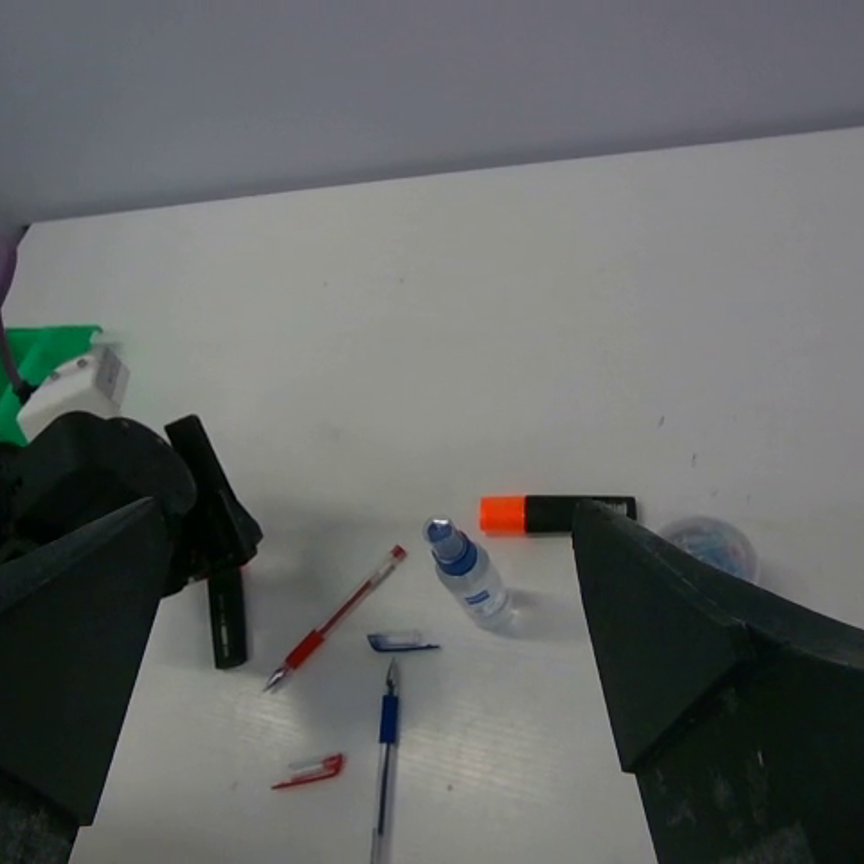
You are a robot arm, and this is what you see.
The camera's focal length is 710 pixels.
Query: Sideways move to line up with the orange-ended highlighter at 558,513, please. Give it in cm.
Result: right 11.5 cm
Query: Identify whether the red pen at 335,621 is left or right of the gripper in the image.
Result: left
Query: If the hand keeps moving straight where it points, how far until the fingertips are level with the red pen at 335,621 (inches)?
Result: 5.3 in
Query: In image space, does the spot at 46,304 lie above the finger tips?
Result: yes
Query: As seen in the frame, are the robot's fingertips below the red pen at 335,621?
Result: no
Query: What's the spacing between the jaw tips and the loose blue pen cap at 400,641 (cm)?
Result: 35.3 cm
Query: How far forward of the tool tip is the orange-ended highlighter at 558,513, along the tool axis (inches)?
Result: 7.2 in
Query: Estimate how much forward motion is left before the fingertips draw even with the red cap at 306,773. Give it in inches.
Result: 1.6 in
